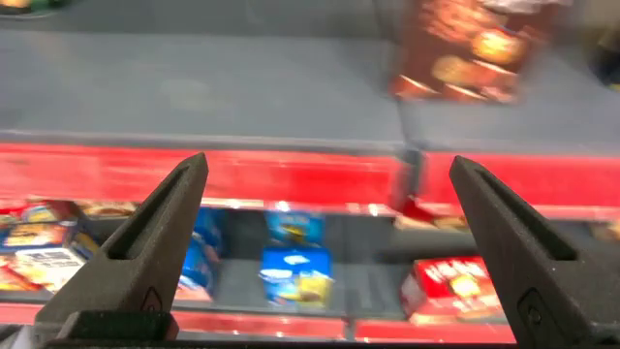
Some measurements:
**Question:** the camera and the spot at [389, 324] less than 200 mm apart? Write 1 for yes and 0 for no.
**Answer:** 0

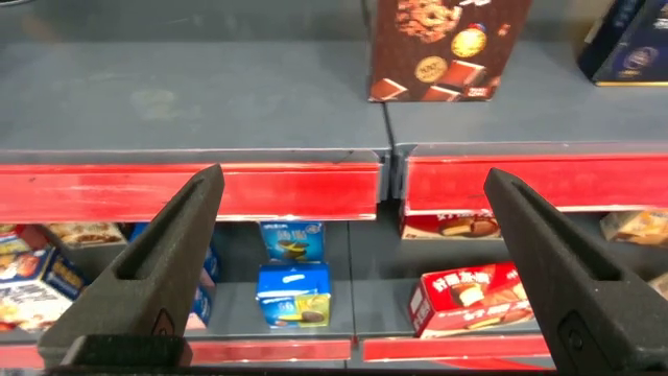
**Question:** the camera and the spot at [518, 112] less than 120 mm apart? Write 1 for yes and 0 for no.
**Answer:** 0

